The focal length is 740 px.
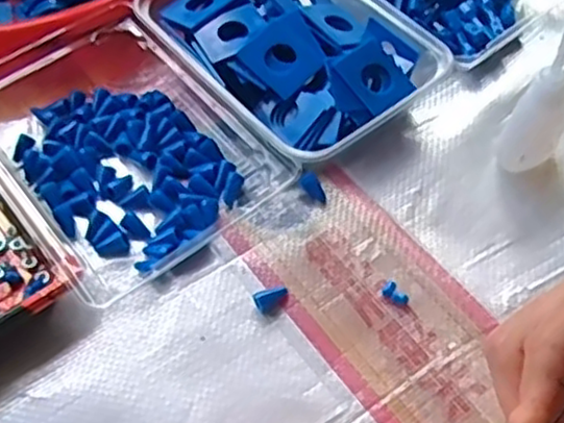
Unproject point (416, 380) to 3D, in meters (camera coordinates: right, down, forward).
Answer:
(0.060, 0.075, 0.330)

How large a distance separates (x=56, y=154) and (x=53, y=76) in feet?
0.225

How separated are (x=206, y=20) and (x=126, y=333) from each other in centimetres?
18.9

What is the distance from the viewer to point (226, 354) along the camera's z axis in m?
0.345

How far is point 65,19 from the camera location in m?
0.454

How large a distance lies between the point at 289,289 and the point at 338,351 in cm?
4.0

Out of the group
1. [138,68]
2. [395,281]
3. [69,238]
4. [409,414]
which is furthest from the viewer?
[138,68]

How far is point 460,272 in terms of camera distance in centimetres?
36.0

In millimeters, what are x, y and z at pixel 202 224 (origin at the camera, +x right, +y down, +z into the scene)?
(-41, 7, 386)

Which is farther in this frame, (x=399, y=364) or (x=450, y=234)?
(x=450, y=234)

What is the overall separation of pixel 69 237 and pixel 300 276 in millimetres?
124

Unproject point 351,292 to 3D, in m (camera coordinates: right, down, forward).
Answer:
(0.034, 0.039, 0.357)

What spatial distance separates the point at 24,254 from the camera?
38.4cm

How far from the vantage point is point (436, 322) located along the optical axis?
345 millimetres

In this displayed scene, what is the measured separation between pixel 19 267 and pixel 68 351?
0.054 metres

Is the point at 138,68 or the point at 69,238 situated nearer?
the point at 69,238

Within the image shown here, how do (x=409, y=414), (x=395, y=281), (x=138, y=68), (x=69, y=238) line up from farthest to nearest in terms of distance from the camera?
1. (x=138, y=68)
2. (x=69, y=238)
3. (x=395, y=281)
4. (x=409, y=414)

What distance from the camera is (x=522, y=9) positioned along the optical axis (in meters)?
0.467

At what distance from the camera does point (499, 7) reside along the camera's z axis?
0.454m

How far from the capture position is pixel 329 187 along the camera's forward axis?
399 millimetres

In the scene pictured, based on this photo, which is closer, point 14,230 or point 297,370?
point 297,370

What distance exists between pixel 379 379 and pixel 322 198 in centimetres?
10.4

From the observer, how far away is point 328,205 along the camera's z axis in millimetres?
390
